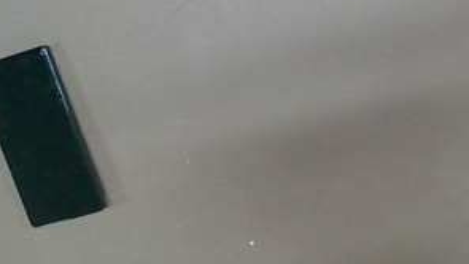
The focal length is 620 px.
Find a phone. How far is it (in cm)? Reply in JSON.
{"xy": [40, 137], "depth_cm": 55.4}
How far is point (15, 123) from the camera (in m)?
0.552
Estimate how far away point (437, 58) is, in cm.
53.7
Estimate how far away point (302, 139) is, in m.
0.553
